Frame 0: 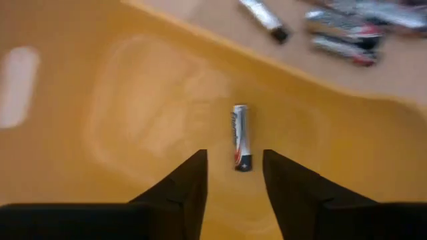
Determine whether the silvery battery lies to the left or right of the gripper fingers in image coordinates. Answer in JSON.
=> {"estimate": "right"}
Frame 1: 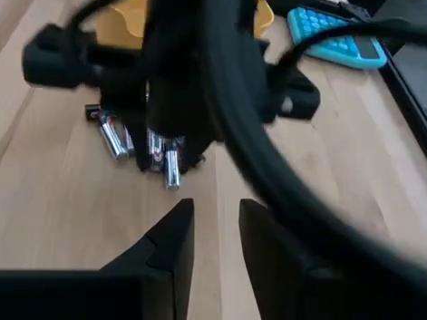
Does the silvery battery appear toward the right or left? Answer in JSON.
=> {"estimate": "left"}
